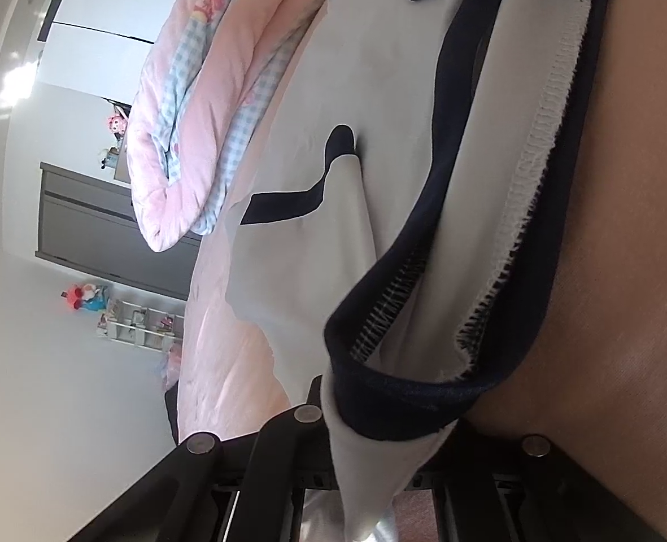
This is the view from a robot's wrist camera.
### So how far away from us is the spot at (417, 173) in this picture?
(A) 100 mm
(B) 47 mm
A

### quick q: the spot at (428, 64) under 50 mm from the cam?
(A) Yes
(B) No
B

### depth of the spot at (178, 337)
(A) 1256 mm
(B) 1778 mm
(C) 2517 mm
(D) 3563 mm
C

